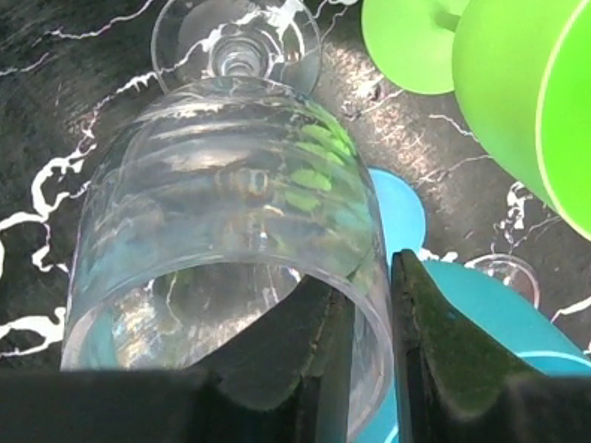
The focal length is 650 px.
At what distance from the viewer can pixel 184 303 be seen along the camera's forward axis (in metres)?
0.141

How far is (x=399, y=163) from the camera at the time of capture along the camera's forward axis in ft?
1.072

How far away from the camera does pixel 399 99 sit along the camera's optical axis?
1.026 ft

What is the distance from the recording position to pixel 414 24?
0.969ft

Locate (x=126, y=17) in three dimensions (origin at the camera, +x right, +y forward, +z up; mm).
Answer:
(-70, 277, 86)

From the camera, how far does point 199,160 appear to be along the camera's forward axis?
133 mm

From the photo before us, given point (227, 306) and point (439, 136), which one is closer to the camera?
point (227, 306)

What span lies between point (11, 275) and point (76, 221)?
4.0 cm

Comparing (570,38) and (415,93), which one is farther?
(415,93)

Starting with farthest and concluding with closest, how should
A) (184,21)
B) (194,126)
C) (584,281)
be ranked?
(584,281), (184,21), (194,126)

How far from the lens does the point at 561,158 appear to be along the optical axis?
202 mm

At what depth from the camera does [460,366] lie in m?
0.079

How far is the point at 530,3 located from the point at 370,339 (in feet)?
0.315

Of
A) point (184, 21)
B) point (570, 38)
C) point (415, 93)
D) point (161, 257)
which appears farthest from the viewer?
point (415, 93)

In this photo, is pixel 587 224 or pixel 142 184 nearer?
pixel 142 184

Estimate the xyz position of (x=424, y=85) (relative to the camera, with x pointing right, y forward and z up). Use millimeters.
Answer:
(64, 310, 67)

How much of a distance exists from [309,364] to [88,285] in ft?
0.196

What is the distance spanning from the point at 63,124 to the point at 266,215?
0.199 meters

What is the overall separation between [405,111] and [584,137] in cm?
11.9

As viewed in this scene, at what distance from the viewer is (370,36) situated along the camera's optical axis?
296mm

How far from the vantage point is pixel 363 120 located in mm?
314

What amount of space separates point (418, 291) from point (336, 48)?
0.209 m

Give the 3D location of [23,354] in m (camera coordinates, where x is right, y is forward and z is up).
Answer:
(-0.129, 0.334, -0.063)
